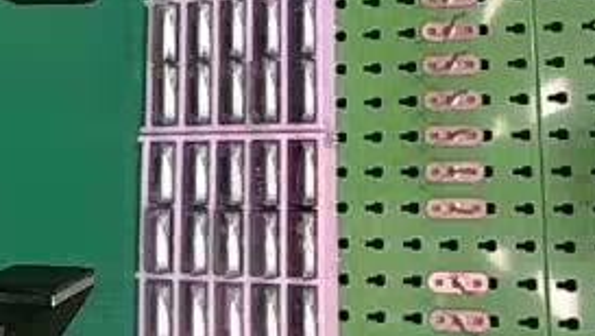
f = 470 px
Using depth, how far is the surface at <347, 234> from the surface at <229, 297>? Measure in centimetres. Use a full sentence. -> Measured in 3D, the distance from the surface at <347, 234> to the surface at <229, 297> is 20.3 cm.
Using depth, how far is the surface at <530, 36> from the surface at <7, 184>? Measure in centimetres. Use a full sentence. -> Measured in 3D, the distance from the surface at <530, 36> to the surface at <7, 184> is 64.0 cm.
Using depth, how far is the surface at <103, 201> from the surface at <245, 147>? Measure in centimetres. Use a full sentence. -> Measured in 3D, the distance from the surface at <103, 201> to the surface at <245, 147> is 16.0 cm.
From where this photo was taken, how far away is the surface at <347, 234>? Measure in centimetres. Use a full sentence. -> Relative to the camera, the surface at <347, 234> sits at a depth of 67.1 cm.
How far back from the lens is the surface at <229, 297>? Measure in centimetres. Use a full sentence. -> The surface at <229, 297> sits 54.1 cm from the camera.
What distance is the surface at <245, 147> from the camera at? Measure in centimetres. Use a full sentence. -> Relative to the camera, the surface at <245, 147> sits at a depth of 53.9 cm.
